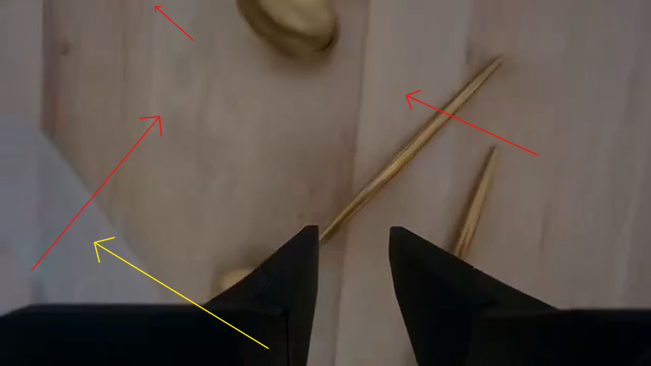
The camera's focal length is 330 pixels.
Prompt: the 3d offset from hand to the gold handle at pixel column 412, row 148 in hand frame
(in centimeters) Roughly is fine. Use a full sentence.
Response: The gold handle at pixel column 412, row 148 is 3 cm to the right, 2 cm up and 5 cm forward.

